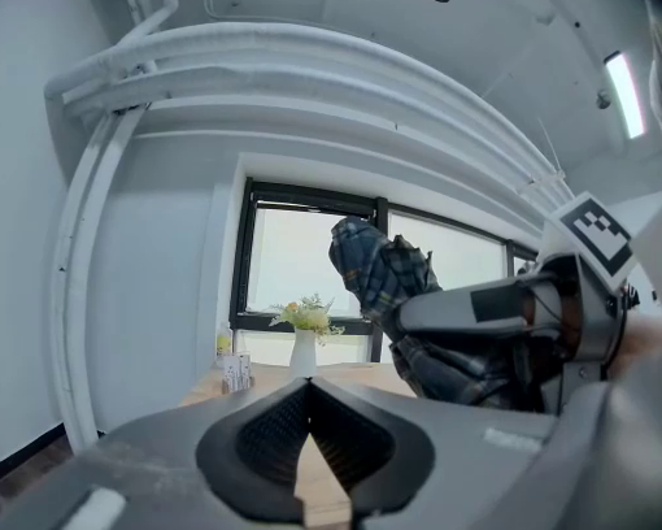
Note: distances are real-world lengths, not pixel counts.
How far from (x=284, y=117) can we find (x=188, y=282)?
3.229 feet

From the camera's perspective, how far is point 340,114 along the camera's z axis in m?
0.89

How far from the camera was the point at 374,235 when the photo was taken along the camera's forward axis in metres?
0.18

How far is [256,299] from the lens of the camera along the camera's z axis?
111.8cm

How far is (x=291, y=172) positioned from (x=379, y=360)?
1261 millimetres

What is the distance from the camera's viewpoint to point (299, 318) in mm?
567

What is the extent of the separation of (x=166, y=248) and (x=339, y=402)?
1.02 metres

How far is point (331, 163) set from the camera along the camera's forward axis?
0.99 m

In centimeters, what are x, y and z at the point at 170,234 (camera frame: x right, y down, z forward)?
(-75.1, -15.6, 73.8)

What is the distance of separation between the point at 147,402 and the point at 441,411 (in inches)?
49.01

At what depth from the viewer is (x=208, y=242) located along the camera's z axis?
77.4cm

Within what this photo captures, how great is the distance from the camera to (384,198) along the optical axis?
1.31 metres

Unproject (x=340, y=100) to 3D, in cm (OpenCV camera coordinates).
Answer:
(6.9, -74.9, 76.0)

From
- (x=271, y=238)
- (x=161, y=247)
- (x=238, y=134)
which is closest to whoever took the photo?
(x=161, y=247)

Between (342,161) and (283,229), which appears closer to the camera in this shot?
(342,161)

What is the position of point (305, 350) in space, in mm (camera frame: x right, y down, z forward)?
(-73, 261, 565)

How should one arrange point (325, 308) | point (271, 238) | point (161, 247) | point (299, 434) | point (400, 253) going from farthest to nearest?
point (271, 238) > point (161, 247) > point (325, 308) > point (400, 253) > point (299, 434)

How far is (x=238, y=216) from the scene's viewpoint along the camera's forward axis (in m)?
1.02

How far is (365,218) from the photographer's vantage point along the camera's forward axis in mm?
1303

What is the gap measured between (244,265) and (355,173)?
0.82m

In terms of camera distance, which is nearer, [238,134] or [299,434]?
[299,434]

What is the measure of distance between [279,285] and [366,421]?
45.62 inches

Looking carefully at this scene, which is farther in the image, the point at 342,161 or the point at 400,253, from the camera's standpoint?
the point at 342,161
